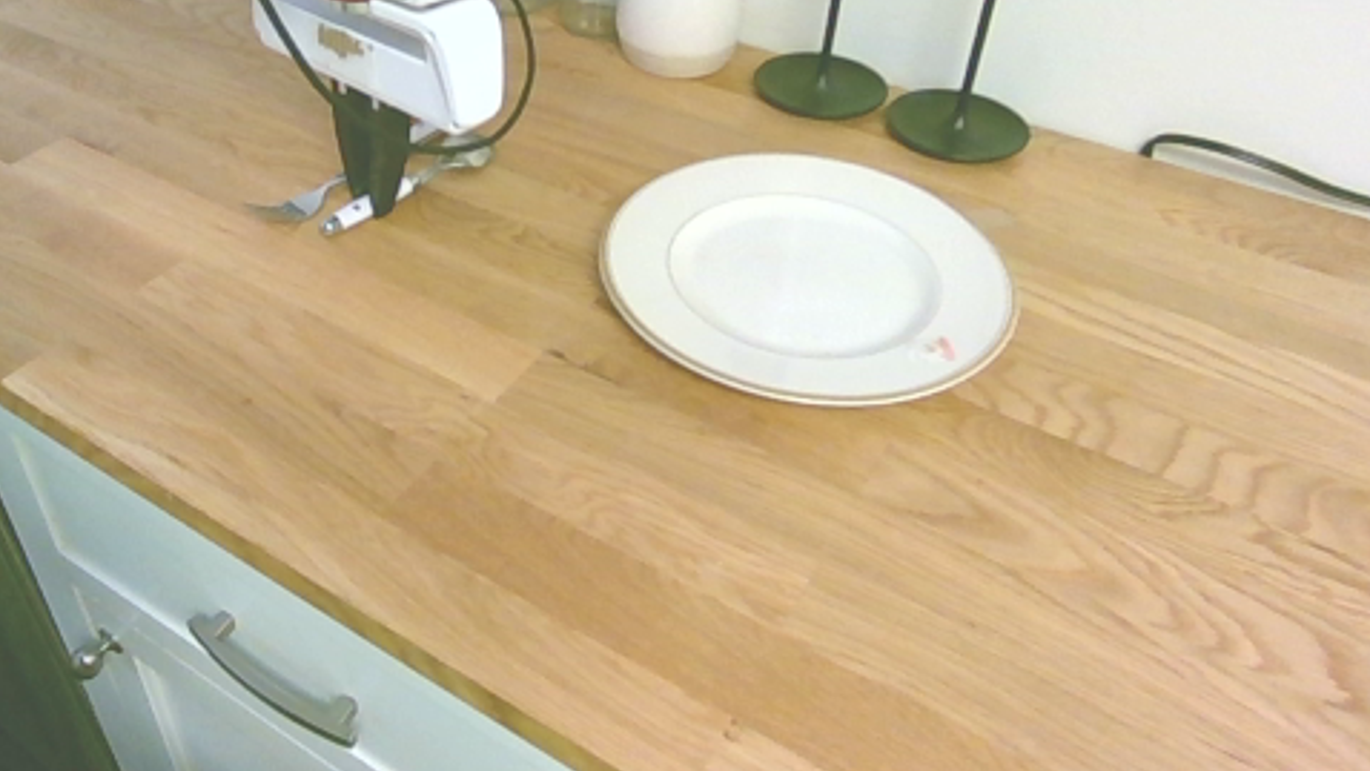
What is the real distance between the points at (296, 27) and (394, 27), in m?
0.094
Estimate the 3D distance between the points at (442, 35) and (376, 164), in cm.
14.1
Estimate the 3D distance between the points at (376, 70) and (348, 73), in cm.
2.9
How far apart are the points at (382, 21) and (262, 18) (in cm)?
12.1
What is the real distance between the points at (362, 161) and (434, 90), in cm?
11.6
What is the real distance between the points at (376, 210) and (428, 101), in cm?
12.2
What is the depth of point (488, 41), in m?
0.645
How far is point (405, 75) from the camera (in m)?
0.669
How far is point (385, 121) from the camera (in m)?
0.713
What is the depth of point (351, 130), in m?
0.743
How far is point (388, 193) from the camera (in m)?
0.758
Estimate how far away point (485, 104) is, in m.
0.659
